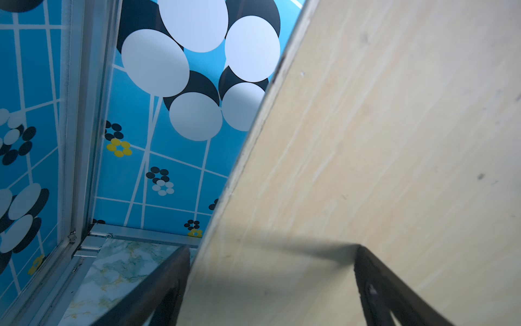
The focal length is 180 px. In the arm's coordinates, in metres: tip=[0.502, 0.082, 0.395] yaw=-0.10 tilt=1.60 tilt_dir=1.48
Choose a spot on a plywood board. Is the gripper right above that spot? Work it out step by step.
Plywood board: at (380, 159)
Where the gripper would land: (269, 256)
Gap right in the picture ≈ 0.017 m
Gap up in the picture ≈ 0.003 m
Picture right, in the arm's axes = (cos(yaw), sin(yaw)) = (cos(-0.10), sin(-0.10)) = (0.995, -0.100)
Picture up, in the arm's axes = (-sin(yaw), cos(yaw)) = (0.100, 0.995)
Move = gap right * picture right + gap up * picture up = 0.017 * (0.995, -0.100) + 0.003 * (0.100, 0.995) = (0.017, 0.001) m
Target = tip + move = (0.502, 0.082) + (0.017, 0.001) = (0.519, 0.083) m
Distance to move = sqrt(0.017^2 + 0.001^2) = 0.017 m
Lined up (within 0.02 m)? 0.017 < 0.02, so yes
